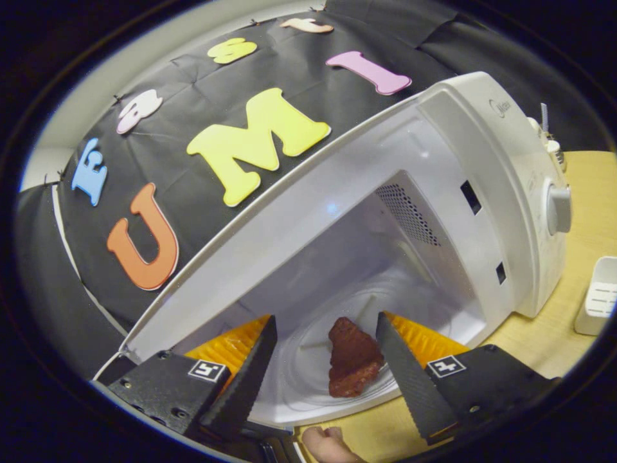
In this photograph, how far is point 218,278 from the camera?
3.87 inches

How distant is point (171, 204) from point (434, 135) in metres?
0.618

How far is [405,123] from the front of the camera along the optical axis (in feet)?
0.295

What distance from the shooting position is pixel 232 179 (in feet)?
1.669

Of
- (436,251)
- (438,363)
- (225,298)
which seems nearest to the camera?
(438,363)

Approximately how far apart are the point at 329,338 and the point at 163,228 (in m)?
0.533

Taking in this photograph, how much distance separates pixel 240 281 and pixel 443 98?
0.156 m

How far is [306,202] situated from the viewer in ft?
0.316

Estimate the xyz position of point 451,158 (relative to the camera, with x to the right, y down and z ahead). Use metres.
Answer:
(0.084, -0.050, 0.094)

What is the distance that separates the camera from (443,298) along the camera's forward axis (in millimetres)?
190

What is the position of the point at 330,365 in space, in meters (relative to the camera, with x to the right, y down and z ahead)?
(0.027, 0.206, 0.226)

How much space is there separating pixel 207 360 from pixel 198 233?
1.611ft

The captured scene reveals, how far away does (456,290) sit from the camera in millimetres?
148

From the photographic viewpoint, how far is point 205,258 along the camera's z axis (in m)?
0.097

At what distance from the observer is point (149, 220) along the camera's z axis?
19.01 inches

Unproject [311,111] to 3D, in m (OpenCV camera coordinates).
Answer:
(0.004, -0.392, 0.504)

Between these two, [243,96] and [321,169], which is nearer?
[321,169]

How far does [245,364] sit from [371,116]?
65.2cm

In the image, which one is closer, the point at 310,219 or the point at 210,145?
the point at 310,219

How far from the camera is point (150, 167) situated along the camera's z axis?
1.594 feet

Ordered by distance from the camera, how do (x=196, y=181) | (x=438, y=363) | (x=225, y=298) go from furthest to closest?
(x=196, y=181) > (x=225, y=298) > (x=438, y=363)

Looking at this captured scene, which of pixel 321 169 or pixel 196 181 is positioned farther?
pixel 196 181

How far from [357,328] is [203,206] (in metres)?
0.490
